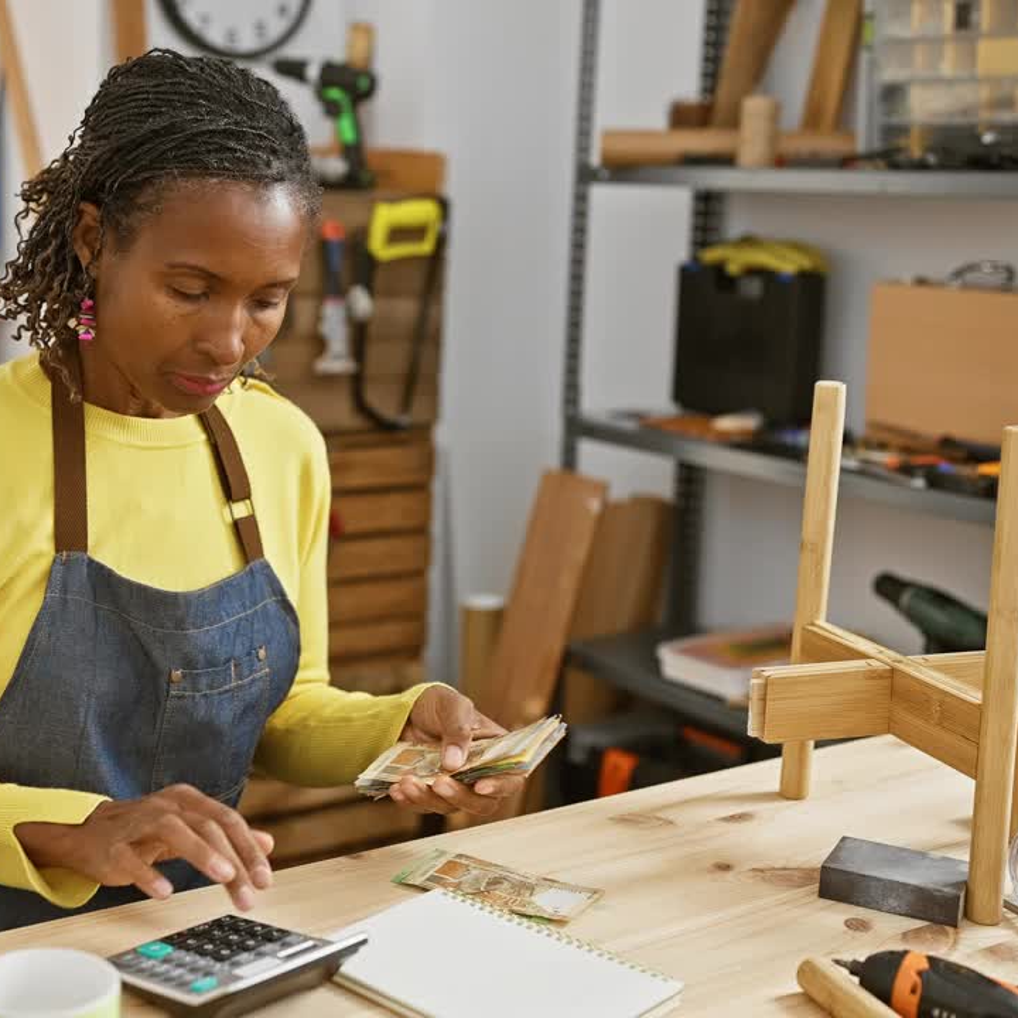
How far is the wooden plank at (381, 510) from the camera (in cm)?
369.3
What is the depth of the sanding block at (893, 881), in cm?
146.8
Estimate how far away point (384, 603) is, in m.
3.727
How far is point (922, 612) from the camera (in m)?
2.605
